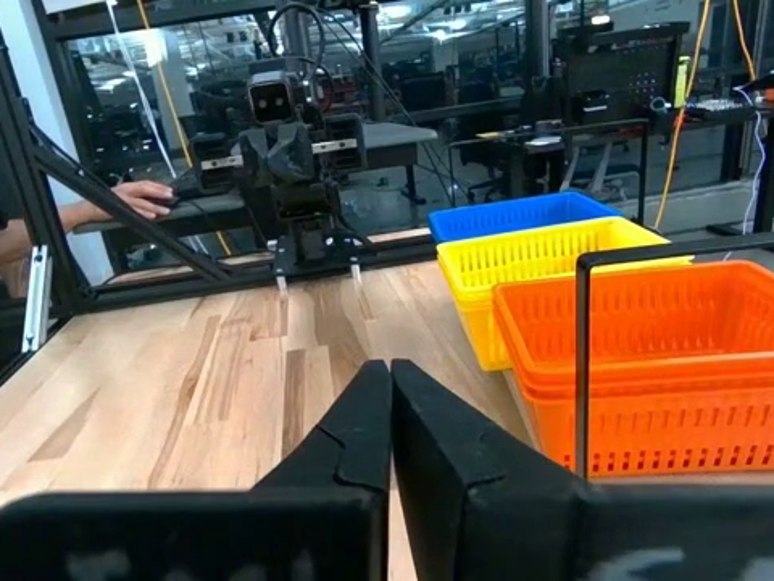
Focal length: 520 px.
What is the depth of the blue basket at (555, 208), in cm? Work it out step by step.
True size ≈ 16.0 cm
Edges: (430, 228), (598, 202)
Size in the image = √((598 - 430)² + (228 - 202)²) = 170 px
Depth = focal length × true size / size in the image = 520 × 16.0 / 170 = 48.9 cm
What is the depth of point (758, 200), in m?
3.085
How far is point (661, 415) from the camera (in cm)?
23.8
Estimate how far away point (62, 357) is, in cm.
62.2
